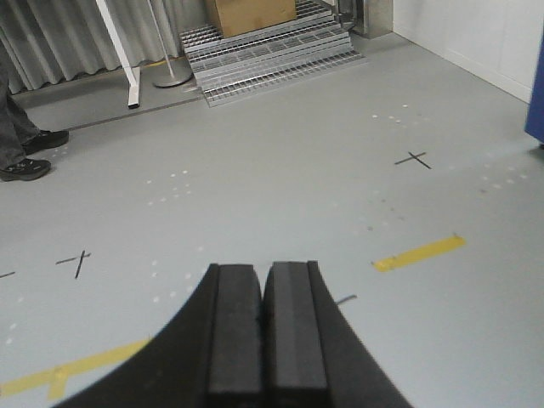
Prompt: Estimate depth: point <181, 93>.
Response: Point <181, 93> sits about 2.59 meters away.

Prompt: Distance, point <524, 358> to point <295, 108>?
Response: About 1.51 meters apart.

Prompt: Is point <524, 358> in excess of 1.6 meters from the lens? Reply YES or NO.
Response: NO

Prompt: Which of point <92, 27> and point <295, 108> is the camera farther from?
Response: My answer is point <92, 27>.

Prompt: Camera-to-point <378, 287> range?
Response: About 1.19 meters from the camera.

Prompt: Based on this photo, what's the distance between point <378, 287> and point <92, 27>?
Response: Roughly 2.68 meters.

